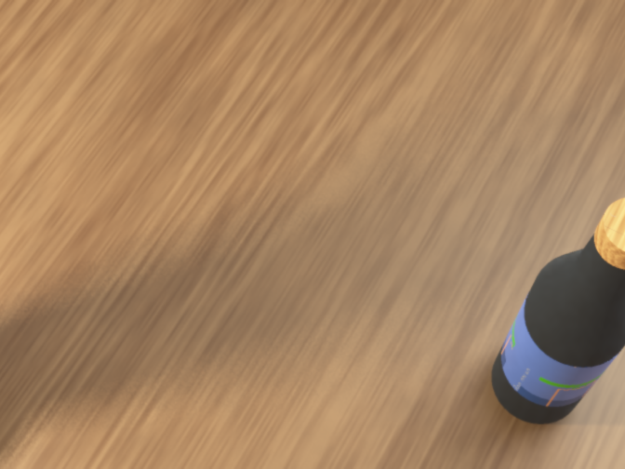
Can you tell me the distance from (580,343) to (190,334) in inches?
10.78

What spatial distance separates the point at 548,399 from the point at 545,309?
9.9 cm

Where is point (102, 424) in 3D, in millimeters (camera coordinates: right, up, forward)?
(-138, -125, 677)

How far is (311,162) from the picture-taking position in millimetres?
765

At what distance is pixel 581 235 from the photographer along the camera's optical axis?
0.74 metres

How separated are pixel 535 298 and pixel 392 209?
0.20m

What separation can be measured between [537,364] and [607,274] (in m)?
0.11

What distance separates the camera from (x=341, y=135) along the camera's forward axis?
77.5cm

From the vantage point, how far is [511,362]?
632 mm

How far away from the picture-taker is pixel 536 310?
564mm

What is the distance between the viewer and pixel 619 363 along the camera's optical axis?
69.8 centimetres

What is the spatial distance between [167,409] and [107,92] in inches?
10.16

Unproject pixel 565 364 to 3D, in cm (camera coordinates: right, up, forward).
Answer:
(14.1, -7.2, 57.6)

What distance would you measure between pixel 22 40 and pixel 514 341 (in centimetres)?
45.6

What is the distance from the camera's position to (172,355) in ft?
2.29

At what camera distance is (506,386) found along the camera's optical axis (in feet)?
2.16

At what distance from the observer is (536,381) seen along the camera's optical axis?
2.017 ft

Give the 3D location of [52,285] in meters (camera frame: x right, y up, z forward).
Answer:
(-0.182, -0.036, 0.720)
